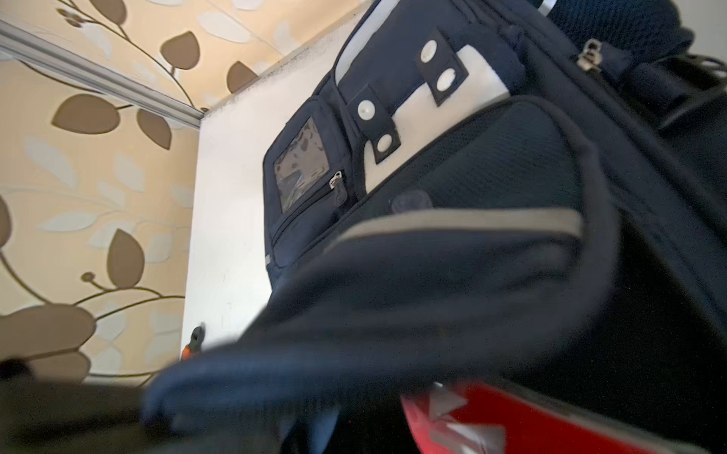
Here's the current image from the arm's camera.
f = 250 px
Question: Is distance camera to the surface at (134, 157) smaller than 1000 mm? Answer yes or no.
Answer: Yes

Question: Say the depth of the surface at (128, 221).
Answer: It's about 537 mm away.

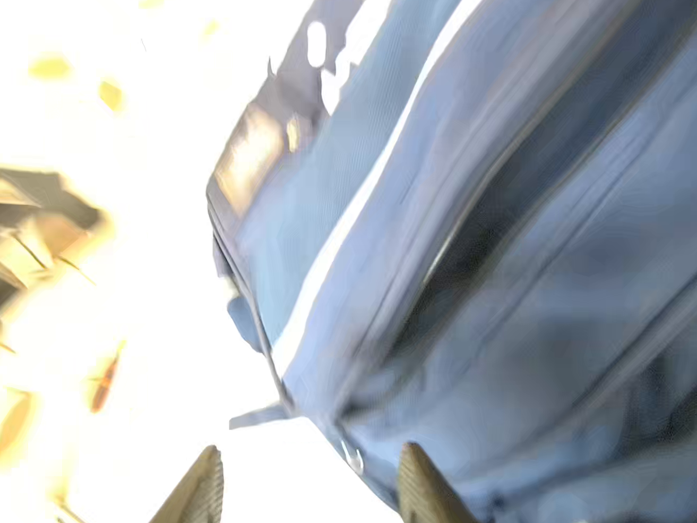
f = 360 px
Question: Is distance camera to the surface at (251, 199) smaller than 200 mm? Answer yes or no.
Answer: No

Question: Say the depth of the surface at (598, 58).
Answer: It's about 109 mm away.

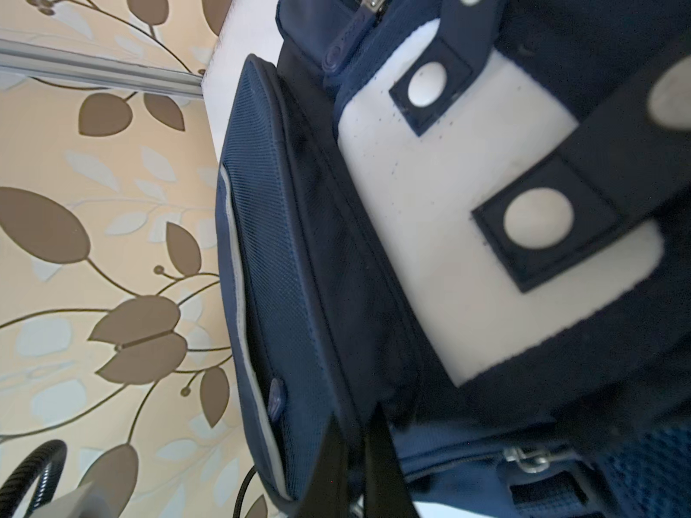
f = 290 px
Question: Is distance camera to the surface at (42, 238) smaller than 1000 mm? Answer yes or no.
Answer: Yes

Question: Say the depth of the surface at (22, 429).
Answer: It's about 461 mm away.

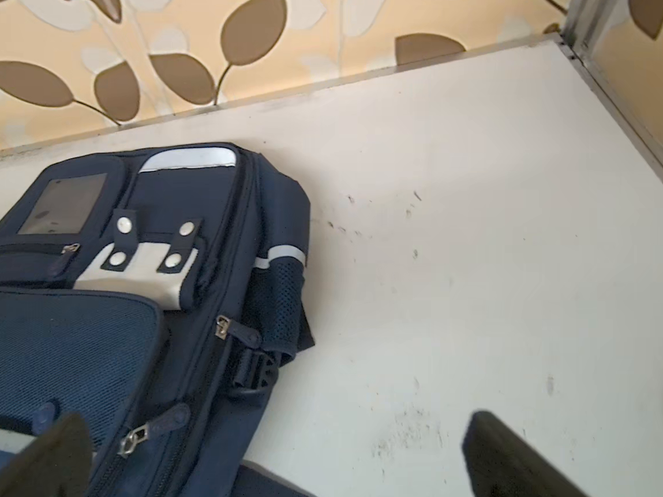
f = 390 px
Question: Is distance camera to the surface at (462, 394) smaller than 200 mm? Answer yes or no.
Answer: No

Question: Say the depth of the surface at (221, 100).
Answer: It's about 565 mm away.

